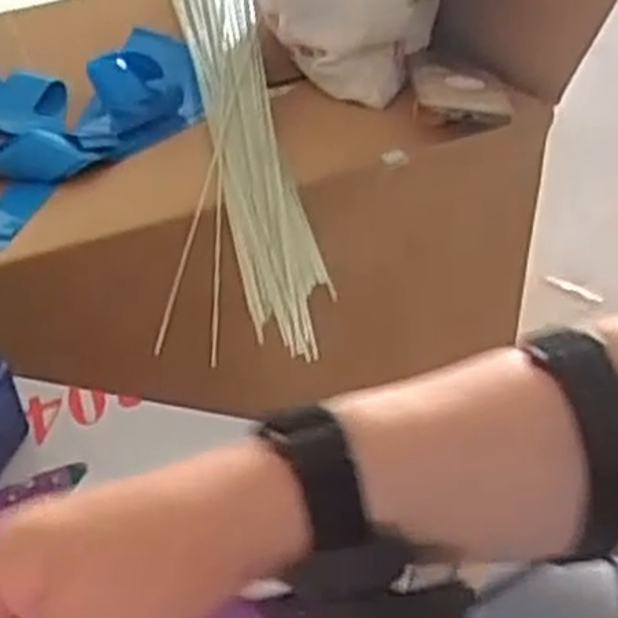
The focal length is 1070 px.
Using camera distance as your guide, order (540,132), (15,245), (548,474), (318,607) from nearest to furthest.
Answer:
(318,607), (548,474), (15,245), (540,132)

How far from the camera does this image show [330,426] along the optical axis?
380 millimetres

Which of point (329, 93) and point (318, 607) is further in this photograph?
point (329, 93)

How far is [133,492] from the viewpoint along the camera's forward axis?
357 millimetres

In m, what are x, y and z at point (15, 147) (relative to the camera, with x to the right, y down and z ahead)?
(-0.250, -0.138, 0.898)

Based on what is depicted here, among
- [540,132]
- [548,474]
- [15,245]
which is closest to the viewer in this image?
[548,474]

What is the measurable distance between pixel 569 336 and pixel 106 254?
0.478 metres

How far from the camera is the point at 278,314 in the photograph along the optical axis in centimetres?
73.3

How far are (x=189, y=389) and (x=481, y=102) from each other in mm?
340

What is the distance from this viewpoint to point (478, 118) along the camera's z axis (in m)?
0.881

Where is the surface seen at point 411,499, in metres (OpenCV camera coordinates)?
(0.035, 0.066, 0.382)

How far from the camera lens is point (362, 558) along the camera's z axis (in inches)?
14.58

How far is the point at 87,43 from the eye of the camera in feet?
3.690

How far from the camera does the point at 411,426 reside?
1.261ft

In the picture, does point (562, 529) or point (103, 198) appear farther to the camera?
point (103, 198)

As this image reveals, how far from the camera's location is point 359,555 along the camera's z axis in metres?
0.370

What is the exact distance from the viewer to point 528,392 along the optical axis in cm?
40.0

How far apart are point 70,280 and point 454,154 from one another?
0.327 m

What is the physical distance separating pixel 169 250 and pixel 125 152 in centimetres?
13.2

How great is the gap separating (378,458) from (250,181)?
1.641 feet

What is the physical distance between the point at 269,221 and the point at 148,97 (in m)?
0.231

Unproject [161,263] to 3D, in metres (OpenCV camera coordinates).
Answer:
(-0.116, -0.036, 0.837)

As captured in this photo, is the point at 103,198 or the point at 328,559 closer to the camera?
the point at 328,559
